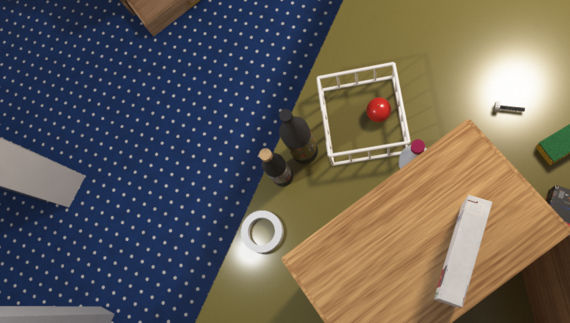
Seen from the camera, the spot at x=476, y=186 lies at a depth of 0.99 metres.
The distance between the lens and the bottle at x=276, y=167 is 1.35 metres.
The estimated depth of the box at x=463, y=252 from the camera is 0.88 metres.
